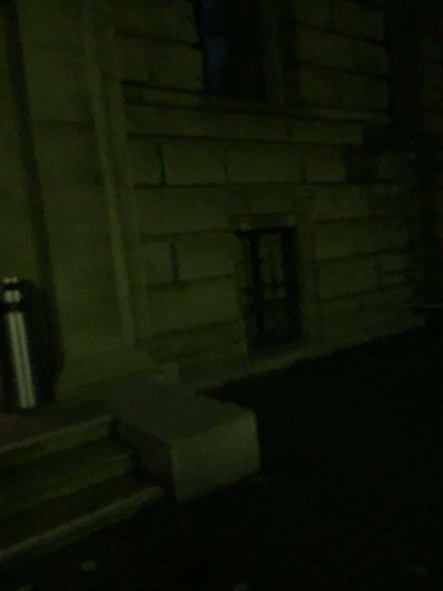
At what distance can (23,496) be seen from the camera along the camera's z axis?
116 inches

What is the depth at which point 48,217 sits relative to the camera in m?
4.21

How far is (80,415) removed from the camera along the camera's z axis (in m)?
3.65

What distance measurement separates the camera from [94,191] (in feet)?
14.6

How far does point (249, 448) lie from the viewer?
3.38 metres

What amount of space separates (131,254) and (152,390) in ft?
5.06

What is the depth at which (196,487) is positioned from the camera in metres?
3.12

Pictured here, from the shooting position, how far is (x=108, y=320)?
4598mm

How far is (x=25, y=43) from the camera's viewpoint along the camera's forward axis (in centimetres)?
414

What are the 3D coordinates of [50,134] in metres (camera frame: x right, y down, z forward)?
(-1.43, -1.30, 4.22)

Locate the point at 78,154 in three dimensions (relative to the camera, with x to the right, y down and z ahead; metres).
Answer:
(-1.23, -1.16, 4.34)

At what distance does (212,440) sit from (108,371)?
1656mm

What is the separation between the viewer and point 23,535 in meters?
2.73

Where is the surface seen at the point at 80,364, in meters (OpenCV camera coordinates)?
(-1.21, 0.65, 4.32)
